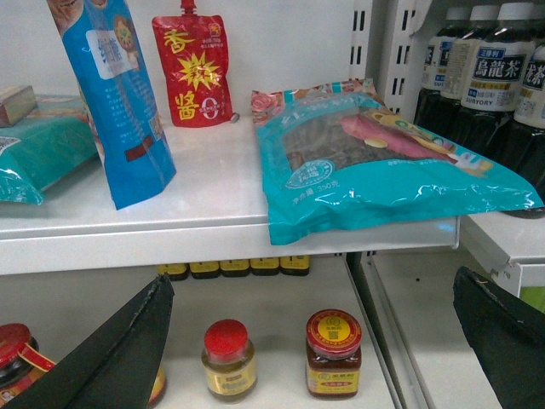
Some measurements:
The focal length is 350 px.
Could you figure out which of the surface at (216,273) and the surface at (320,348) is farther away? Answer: the surface at (216,273)
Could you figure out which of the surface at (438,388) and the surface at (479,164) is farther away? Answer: the surface at (438,388)
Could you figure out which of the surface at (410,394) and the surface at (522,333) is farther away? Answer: the surface at (410,394)
